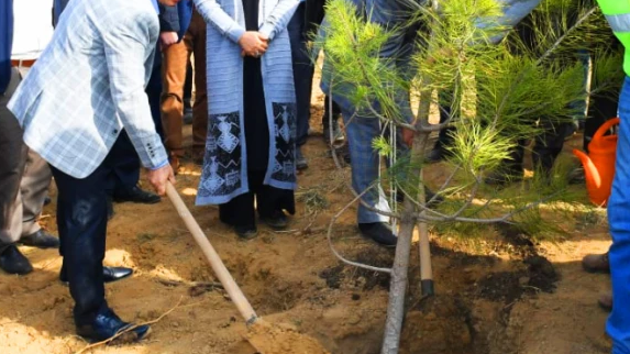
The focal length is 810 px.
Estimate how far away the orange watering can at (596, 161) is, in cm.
264.6
